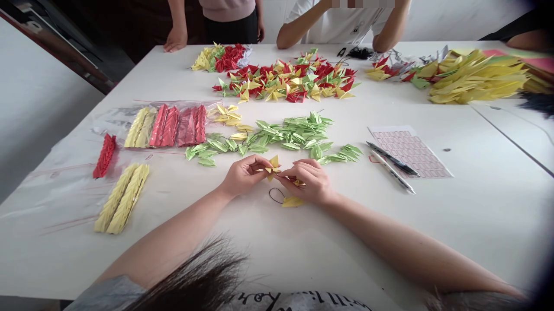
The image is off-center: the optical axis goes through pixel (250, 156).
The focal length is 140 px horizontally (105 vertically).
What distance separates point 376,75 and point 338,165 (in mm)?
533

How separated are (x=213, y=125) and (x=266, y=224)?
1.162 feet

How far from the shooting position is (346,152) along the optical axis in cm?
33.5

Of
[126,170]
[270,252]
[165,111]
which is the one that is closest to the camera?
[270,252]

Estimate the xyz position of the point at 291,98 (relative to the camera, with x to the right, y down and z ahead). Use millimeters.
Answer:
(136, -256, 458)

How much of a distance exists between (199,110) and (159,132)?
0.448 feet

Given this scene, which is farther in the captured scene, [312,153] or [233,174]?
[312,153]

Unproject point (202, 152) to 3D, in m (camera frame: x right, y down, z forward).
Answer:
(-0.124, -0.012, 0.350)

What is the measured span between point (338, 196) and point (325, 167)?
0.383ft

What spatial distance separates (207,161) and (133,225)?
0.726ft

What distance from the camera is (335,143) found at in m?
0.359

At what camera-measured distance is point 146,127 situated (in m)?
0.376

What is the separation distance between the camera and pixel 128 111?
1.367ft

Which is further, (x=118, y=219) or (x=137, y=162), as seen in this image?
(x=137, y=162)

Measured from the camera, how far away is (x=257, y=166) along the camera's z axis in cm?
29.0

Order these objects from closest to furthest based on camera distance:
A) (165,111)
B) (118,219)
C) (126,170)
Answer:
(118,219) < (126,170) < (165,111)

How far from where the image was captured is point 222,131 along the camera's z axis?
372 millimetres

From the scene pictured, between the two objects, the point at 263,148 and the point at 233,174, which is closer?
the point at 233,174

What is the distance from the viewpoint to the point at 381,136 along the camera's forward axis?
375 mm

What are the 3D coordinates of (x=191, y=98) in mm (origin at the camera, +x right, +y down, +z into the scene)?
(-204, -261, 468)

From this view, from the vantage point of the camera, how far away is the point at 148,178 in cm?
32.9

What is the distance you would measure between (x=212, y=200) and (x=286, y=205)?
149 mm

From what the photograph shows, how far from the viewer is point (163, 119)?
1.245 feet
